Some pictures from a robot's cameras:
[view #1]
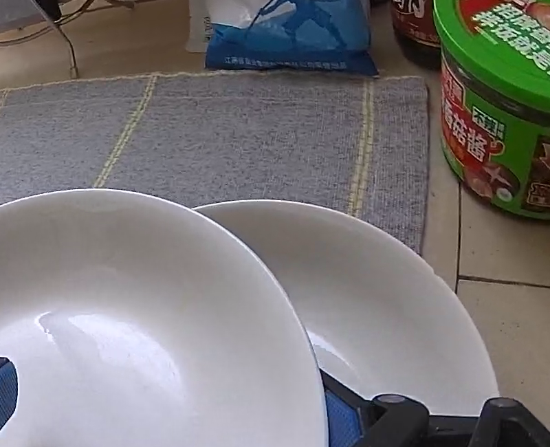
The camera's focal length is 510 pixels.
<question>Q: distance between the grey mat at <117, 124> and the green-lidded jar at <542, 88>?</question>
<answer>Roughly 25.1 centimetres.</answer>
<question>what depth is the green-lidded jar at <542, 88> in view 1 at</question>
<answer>Roughly 16.1 centimetres.</answer>
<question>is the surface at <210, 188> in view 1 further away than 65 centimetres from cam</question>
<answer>No.</answer>
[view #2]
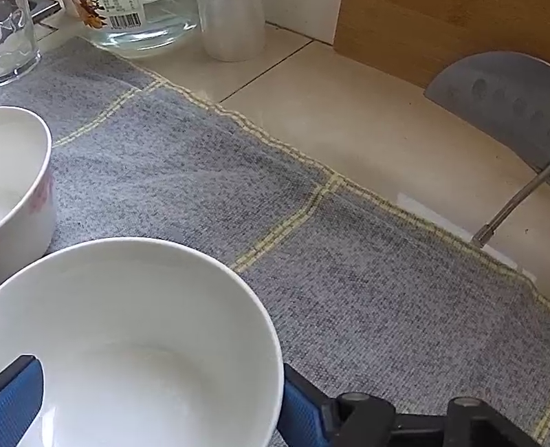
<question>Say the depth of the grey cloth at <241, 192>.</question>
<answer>Roughly 26.2 centimetres.</answer>
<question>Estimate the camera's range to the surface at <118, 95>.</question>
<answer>Roughly 32.0 centimetres.</answer>
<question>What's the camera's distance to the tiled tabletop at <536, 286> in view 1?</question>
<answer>Roughly 19.9 centimetres.</answer>
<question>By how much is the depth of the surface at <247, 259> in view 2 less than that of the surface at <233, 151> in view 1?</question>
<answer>4.0 centimetres.</answer>
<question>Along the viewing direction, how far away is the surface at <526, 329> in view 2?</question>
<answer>Roughly 21.1 centimetres.</answer>
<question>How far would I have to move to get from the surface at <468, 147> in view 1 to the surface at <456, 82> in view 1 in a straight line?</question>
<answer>Roughly 2.9 centimetres.</answer>
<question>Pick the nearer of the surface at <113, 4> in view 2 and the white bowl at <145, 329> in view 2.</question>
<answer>The white bowl at <145, 329> in view 2.</answer>
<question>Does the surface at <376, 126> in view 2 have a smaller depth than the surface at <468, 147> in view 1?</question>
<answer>No.</answer>
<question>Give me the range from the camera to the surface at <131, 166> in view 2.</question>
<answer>Roughly 27.9 centimetres.</answer>
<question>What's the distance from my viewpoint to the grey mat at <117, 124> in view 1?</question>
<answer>Roughly 31.5 centimetres.</answer>
